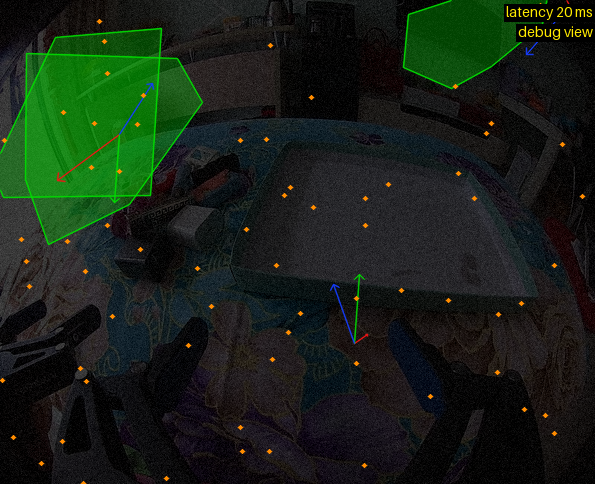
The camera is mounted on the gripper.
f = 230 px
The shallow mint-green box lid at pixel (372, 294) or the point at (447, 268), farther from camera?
That's the point at (447, 268).

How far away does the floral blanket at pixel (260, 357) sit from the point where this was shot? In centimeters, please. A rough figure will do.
14 cm, roughly.

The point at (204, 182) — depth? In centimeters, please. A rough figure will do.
Depth: 26 cm.

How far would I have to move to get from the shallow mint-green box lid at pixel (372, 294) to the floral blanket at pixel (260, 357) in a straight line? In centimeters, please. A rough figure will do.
The distance is about 9 cm.

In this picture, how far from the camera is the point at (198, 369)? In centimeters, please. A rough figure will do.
Estimated at 14 cm.

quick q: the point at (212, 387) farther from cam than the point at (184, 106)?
no

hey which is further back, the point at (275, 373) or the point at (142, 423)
The point at (275, 373) is more distant.

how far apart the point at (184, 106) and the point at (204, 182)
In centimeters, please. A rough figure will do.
That's roughly 152 cm.

